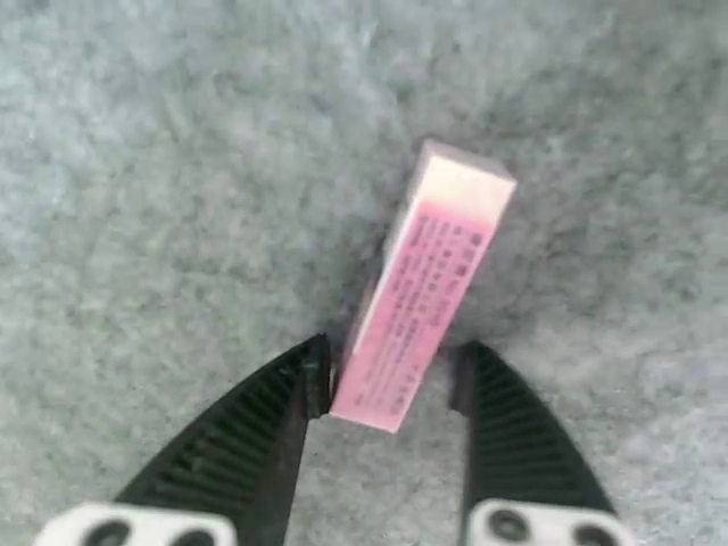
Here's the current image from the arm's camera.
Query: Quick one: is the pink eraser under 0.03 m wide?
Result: Yep
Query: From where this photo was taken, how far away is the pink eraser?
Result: About 0.100 m
